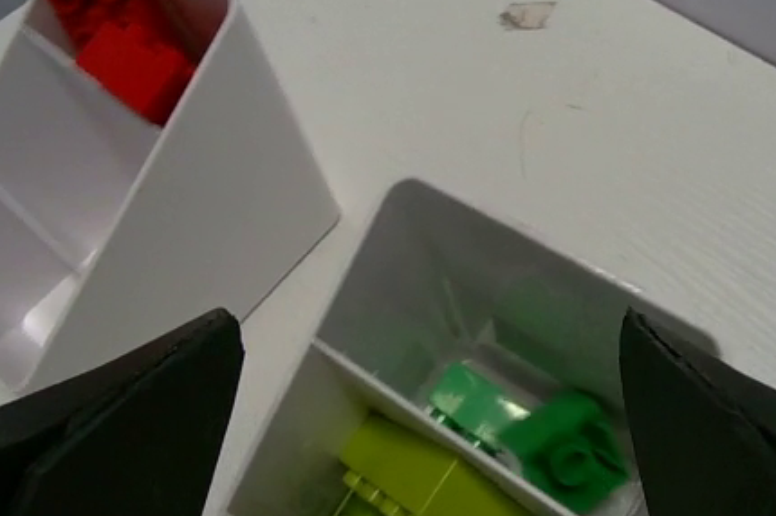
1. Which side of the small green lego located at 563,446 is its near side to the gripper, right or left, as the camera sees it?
Left
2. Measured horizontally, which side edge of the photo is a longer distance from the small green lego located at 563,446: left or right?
Left
